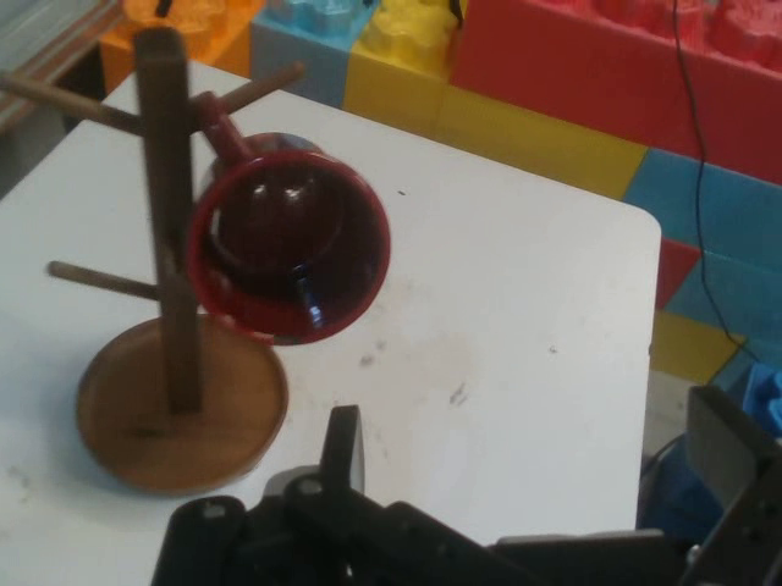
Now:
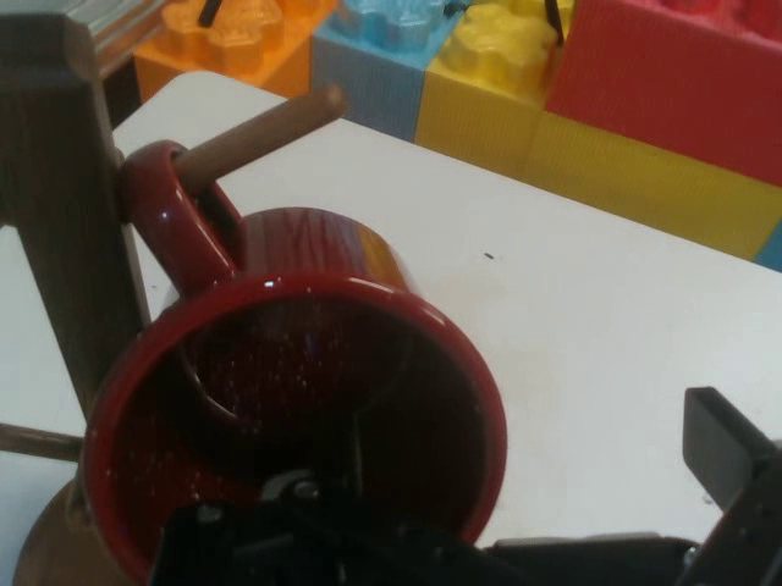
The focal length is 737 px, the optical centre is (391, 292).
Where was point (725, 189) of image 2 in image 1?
[593, 145]
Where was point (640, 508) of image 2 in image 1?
[508, 355]
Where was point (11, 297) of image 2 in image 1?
[41, 228]
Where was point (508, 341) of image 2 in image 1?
[417, 251]
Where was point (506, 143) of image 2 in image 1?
[419, 112]
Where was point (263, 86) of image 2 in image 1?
[214, 65]
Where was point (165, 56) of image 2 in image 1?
[127, 42]
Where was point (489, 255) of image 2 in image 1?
[401, 193]
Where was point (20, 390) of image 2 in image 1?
[59, 292]
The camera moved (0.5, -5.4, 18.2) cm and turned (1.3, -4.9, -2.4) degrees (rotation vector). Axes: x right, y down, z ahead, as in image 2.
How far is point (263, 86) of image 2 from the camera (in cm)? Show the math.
Same point in image 1: (214, 65)
Lens distortion: small
With the camera's turn undone = (214, 65) rotated by (-1.3, 4.9, 2.4) degrees = (289, 81)
Shift in x = 289 - 263 = 26 px
Pixels from centre = 289 - 391 = -102 px
Depth = (focal length × move right - pixels from centre × move ahead) / shift = (737 × 0.5 - (-102) × 18.2) / 26 = (368.5 - (-1856.4)) / 26 = 2224.9 / 26 = 85.6 cm
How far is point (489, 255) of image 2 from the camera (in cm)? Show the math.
Same point in image 1: (401, 193)
Lens distortion: small
With the camera's turn undone = (401, 193) rotated by (-1.3, 4.9, 2.4) degrees = (468, 211)
Shift in y = 211 - 255 = -44 px
Pixels from centre = 211 - 292 = -81 px
Depth = (focal length × move down - pixels from centre × move ahead) / shift = (737 × (-5.4) - (-81) × 18.2) / (-44) = (-3979.8 - (-1474.2)) / (-44) = -2505.6 / (-44) = 56.9 cm
